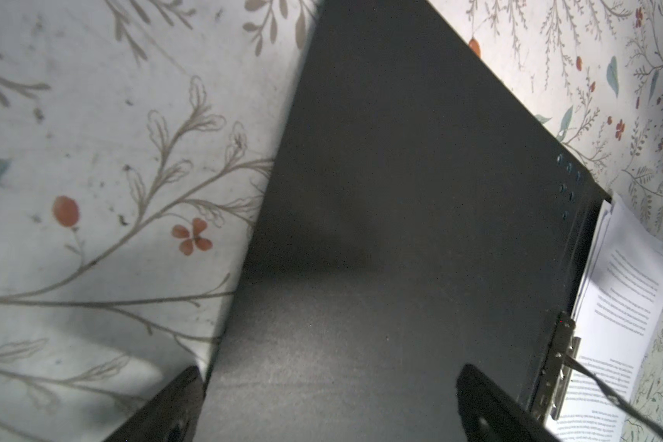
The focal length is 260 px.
For the paper at (628, 274) to reach the black cover at (417, 254), which depth direction relative to the camera is needed: farther or closer?
Closer.
Horizontally in the photo, is the path from the paper at (628, 274) to the black cover at (417, 254) to the right or to the left?
Left.
In this image, which way should the gripper move vertically to get closer to the black cover at (417, 254)? Answer up or down.
Up.
